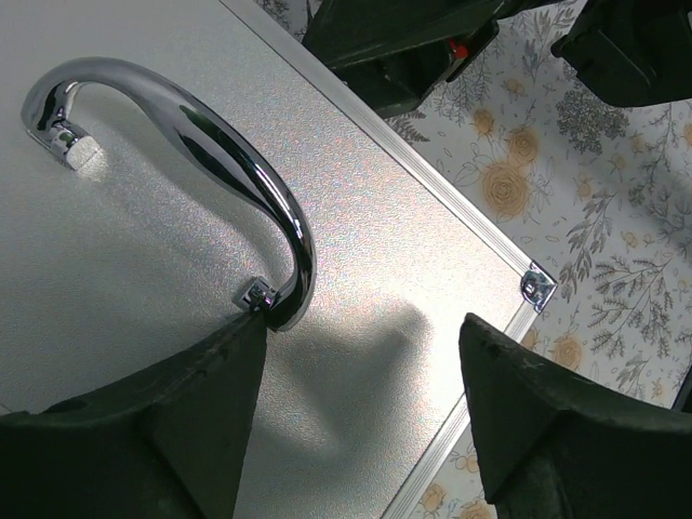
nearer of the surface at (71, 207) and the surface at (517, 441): The surface at (517, 441).
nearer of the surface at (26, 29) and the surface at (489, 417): The surface at (489, 417).
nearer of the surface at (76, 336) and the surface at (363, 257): The surface at (76, 336).
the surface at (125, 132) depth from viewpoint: 0.159 m.
